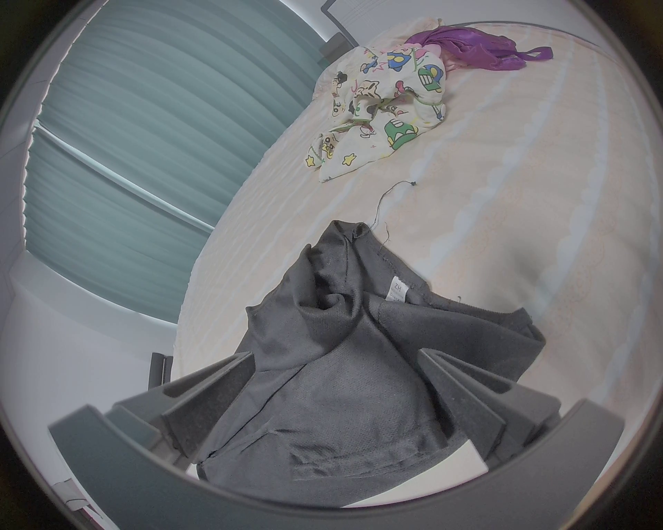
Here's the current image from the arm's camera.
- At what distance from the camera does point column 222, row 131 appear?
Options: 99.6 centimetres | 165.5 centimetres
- 99.6 centimetres
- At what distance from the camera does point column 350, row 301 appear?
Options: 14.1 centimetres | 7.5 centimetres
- 14.1 centimetres
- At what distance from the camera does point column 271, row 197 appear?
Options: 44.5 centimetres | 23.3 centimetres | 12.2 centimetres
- 44.5 centimetres
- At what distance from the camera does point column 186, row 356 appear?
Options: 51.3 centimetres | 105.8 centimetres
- 51.3 centimetres
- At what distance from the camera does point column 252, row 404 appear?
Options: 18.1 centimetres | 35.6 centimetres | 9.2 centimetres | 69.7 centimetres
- 18.1 centimetres
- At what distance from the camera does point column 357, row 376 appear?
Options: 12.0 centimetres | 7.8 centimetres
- 12.0 centimetres
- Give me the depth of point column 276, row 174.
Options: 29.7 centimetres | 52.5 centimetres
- 52.5 centimetres
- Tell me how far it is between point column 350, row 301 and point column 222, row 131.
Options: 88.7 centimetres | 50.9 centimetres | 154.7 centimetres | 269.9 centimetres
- 154.7 centimetres
